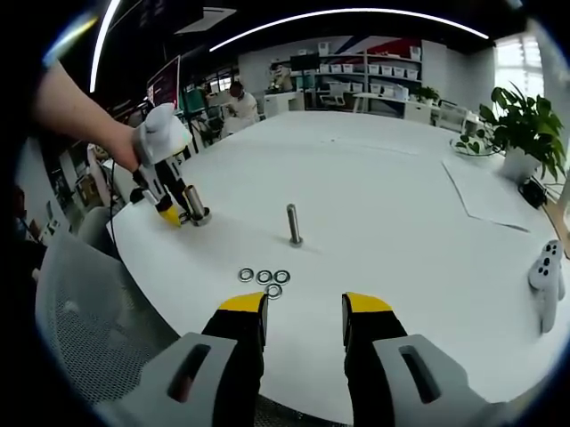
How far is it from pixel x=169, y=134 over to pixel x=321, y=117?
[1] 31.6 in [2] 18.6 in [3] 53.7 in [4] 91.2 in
1
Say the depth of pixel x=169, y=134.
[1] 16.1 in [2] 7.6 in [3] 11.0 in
2
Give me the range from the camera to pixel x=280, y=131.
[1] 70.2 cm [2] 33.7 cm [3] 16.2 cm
1
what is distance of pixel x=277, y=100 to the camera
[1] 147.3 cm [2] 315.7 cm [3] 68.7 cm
2
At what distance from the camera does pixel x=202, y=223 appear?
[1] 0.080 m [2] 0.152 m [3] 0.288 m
3
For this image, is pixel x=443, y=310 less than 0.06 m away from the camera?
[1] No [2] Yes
1
